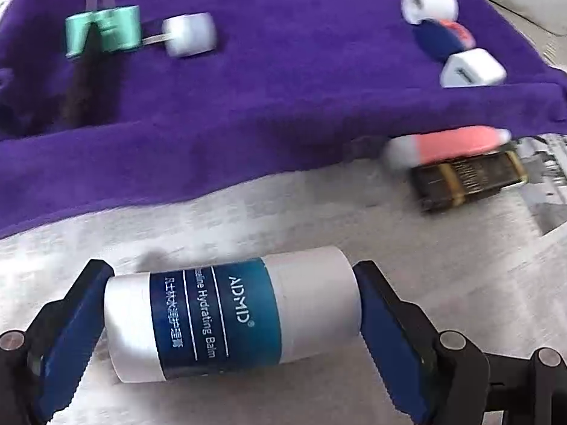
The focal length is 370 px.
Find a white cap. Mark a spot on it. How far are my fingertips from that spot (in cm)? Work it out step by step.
Where the fingertips would meet: at (231, 264), depth ≈ 13.1 cm
White cap: at (190, 36), depth ≈ 18.8 cm
Ahead = object depth − fingertip depth = 18.8 − 13.1 = 5.7 cm
Right of the fingertips ≈ -2.2 cm
Down from the fingertips ≈ -10.5 cm
Distance = √(ahead² + right² + down²) = √(5.7² + (-2.2)² + (-10.5)²) = 12.1 cm
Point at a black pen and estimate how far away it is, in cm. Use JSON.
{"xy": [84, 87], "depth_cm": 15.9}
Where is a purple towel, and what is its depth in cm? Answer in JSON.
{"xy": [268, 87], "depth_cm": 19.0}
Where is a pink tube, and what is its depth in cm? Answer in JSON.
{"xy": [449, 144], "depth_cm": 16.1}
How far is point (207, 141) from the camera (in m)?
0.137
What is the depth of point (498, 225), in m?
0.151
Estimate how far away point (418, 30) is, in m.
0.220
